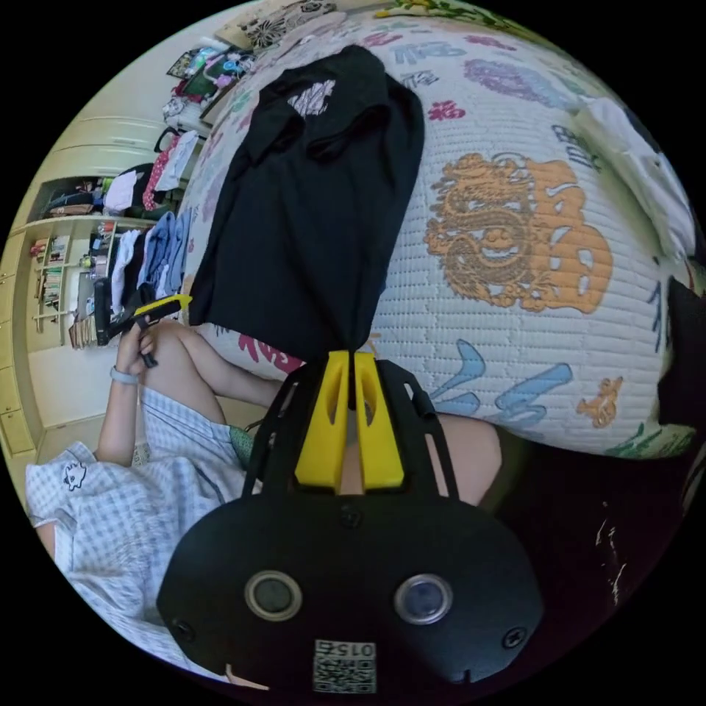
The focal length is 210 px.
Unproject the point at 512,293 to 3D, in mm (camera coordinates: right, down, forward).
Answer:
(147, -60, 153)

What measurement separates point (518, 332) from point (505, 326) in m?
0.01

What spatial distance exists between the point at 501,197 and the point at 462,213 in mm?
47

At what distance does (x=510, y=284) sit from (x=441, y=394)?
0.422ft

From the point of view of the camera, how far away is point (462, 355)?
185 mm

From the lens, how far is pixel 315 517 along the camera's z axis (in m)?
0.04

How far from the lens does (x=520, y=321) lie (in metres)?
0.15

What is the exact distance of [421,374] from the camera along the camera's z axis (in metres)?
0.21

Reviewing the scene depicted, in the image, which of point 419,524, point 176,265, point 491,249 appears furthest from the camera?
point 176,265

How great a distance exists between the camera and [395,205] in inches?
7.02

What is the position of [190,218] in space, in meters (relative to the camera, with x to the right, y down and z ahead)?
(-0.610, -0.522, 0.514)

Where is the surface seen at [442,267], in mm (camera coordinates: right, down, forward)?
(87, -90, 182)

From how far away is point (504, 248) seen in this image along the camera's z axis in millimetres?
148

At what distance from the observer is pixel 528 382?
154 mm

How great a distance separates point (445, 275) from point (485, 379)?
0.11 m

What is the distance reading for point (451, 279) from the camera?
18.0 centimetres

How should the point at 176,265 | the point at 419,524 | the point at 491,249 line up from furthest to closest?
1. the point at 176,265
2. the point at 491,249
3. the point at 419,524

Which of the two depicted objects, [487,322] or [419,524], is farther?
[487,322]

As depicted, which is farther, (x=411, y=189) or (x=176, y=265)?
(x=176, y=265)

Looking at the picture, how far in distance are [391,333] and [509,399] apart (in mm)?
140

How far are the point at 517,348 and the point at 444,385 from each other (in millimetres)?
81

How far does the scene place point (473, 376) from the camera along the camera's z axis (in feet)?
0.60
